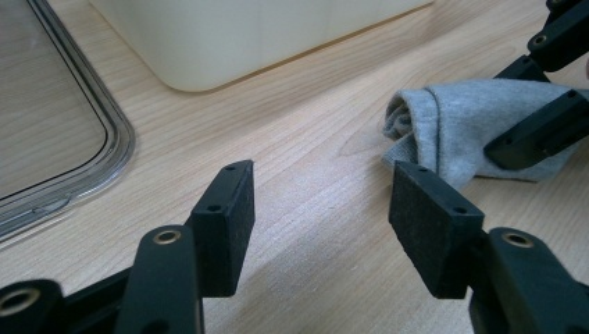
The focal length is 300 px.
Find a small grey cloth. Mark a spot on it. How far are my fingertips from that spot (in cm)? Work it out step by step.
Where the fingertips would meet: pixel (320, 187), depth ≈ 11.4 cm
Small grey cloth: pixel (446, 117), depth ≈ 12.7 cm
Ahead = object depth − fingertip depth = 12.7 − 11.4 = 1.3 cm
Right of the fingertips ≈ 5.5 cm
Down from the fingertips ≈ -2.8 cm
Distance = √(ahead² + right² + down²) = √(1.3² + 5.5² + (-2.8)²) = 6.3 cm
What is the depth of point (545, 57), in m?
0.151
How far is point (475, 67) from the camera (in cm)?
22.4
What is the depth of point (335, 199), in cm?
14.1
